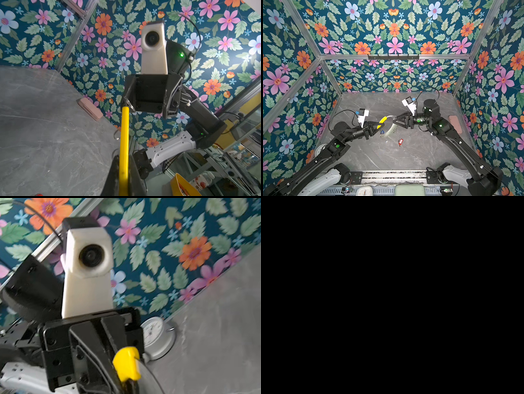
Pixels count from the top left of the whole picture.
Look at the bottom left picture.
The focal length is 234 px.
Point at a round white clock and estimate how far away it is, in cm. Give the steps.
Pixel: (156, 339)
Edge pixels: (156, 317), (162, 356)
Span in pixels = √((162 - 156)² + (356 - 317)²) = 39 px
Actual span ≈ 10.9 cm
Depth = focal length × actual span / span in pixels = 234 × 10.9 / 39 = 65.4 cm
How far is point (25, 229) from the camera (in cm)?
62.7
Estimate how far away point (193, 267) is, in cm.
75.8
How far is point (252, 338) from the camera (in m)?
0.506
